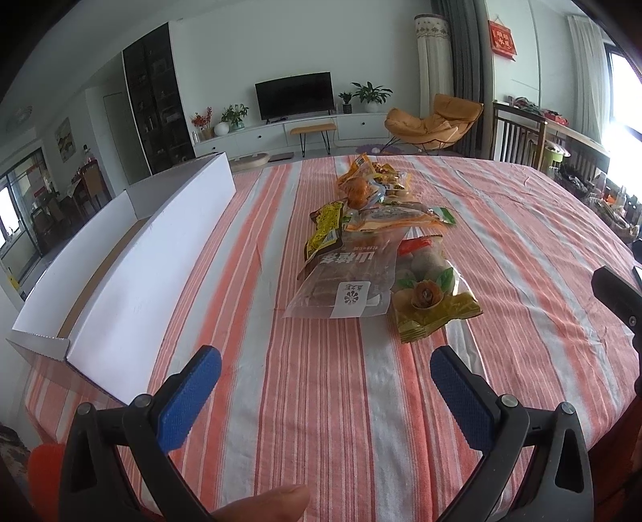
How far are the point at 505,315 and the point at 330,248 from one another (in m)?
0.210

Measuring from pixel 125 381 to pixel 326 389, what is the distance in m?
0.193

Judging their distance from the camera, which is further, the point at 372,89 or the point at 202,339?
the point at 372,89

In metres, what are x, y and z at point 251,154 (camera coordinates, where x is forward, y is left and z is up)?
(2.650, 0.874, 1.462)

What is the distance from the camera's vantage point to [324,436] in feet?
0.519

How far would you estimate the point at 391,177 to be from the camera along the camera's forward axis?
40.9 centimetres

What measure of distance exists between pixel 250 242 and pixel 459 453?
0.376 metres

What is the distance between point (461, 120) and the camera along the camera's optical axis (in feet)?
5.420

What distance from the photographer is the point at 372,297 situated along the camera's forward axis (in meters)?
0.195

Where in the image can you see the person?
(273, 504)

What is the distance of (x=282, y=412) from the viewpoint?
17.6 centimetres

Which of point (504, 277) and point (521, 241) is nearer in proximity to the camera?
point (504, 277)

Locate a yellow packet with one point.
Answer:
(325, 233)

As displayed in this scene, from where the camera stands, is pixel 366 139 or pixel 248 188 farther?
pixel 366 139

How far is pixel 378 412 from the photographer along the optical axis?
168 mm

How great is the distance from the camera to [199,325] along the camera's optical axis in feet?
0.849

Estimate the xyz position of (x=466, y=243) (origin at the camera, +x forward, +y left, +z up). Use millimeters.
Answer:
(314, -205, 46)

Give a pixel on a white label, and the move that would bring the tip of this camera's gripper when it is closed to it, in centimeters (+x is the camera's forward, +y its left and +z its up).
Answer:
[350,299], offset (7.4, -2.2, 1.5)

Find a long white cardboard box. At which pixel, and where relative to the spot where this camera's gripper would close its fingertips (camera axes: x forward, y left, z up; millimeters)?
[132, 273], offset (68, 196, 37)

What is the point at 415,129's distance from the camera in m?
1.693

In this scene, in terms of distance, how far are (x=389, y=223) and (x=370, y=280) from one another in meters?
0.091
